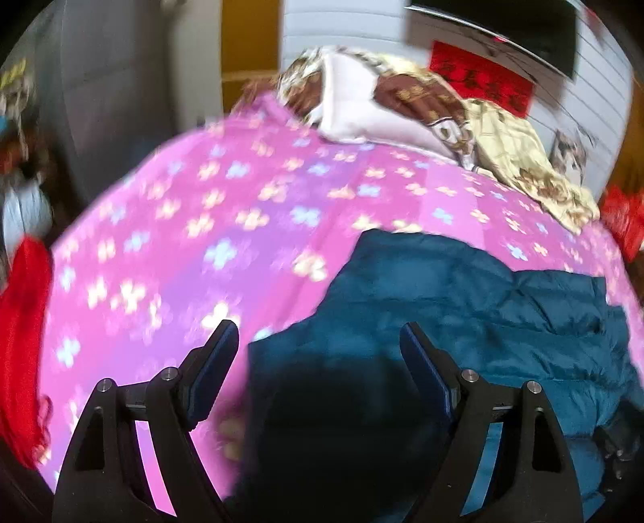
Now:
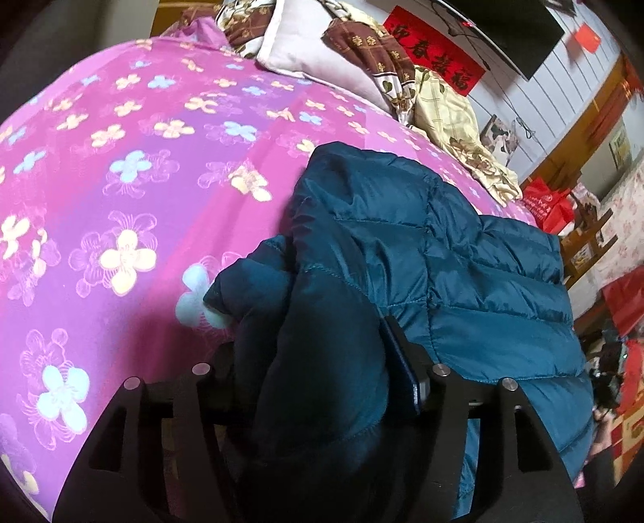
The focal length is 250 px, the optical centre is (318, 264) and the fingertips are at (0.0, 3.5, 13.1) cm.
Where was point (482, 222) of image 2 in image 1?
[516, 279]
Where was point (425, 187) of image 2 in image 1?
[448, 260]
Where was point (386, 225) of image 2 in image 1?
[403, 302]
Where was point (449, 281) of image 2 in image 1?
[456, 347]
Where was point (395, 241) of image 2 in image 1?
[410, 315]
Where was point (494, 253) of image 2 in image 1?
[519, 312]
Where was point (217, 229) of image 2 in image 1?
[282, 304]
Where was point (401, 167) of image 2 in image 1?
[427, 246]
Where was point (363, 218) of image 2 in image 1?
[382, 298]
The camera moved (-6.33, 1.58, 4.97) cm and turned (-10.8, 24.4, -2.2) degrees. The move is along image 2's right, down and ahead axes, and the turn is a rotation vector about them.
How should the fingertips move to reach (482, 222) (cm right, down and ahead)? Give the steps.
In image 1: (516, 279)
Lens distortion: noticeable, but triangulation still works here
With the camera's turn undone = (516, 279) rotated by (10.8, -24.4, 2.2) degrees = (381, 237)
Disparity in x = 381 − 482 = -101 px
Pixels from centre = 381 − 318 = 63 px
Depth = (focal length × move right − pixels from centre × move ahead) ÷ disparity = (250 × (-6.33) − 63 × 4.97) ÷ (-101) = (-1582.5 − 313.11) ÷ (-101) = -1895.61 ÷ (-101) = 18.8 cm
Right of the camera ≈ 14.9 cm
Down from the camera ≈ -3.8 cm
Offset = (right, down, depth) − fingertips = (14.9, -3.8, 18.8) − (0.0, 3.5, 13.1) = (14.9, -7.3, 5.7) cm
Would the fingertips close on that exact spot? no
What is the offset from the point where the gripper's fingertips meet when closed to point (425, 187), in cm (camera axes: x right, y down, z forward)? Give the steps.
In image 1: (448, 260)
Lens distortion: noticeable, but triangulation still works here
With the camera's turn undone = (448, 260) rotated by (10.8, -24.4, 2.2) degrees = (333, 217)
Disparity in x = 333 − 425 = -92 px
Pixels from centre = 333 − 318 = 15 px
Depth = (focal length × move right − pixels from centre × move ahead) ÷ disparity = (250 × (-6.33) − 15 × 4.97) ÷ (-92) = (-1582.5 − 74.55) ÷ (-92) = -1657.05 ÷ (-92) = 18.0 cm
Right of the camera ≈ 8.5 cm
Down from the camera ≈ -6.2 cm
Offset = (right, down, depth) − fingertips = (8.5, -6.2, 18.0) − (0.0, 3.5, 13.1) = (8.5, -9.7, 4.9) cm
Would the fingertips close on that exact spot? no
